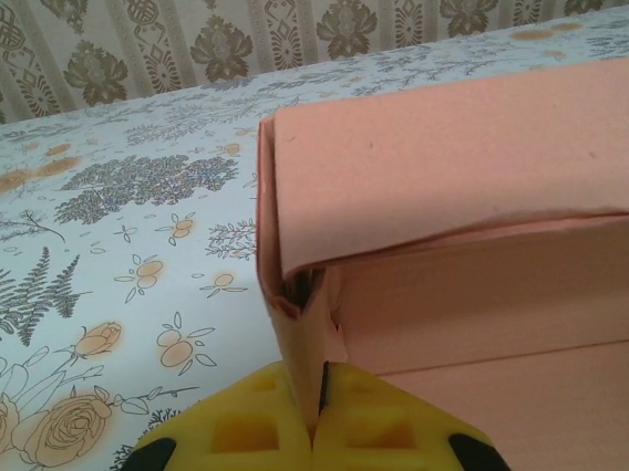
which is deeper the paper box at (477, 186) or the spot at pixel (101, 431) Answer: The spot at pixel (101, 431)
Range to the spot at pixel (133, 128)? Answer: 37.7cm
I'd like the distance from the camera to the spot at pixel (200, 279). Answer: 20.3cm
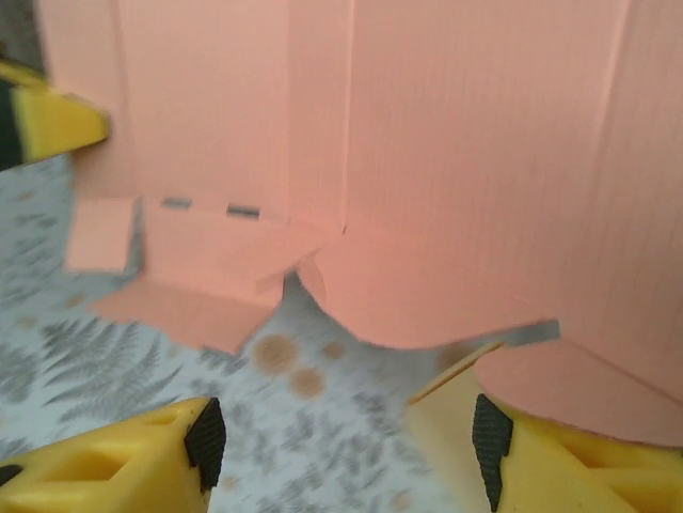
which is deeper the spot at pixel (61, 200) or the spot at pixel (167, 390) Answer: The spot at pixel (61, 200)
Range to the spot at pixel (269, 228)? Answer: 22.1cm
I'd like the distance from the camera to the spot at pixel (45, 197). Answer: 51.0cm
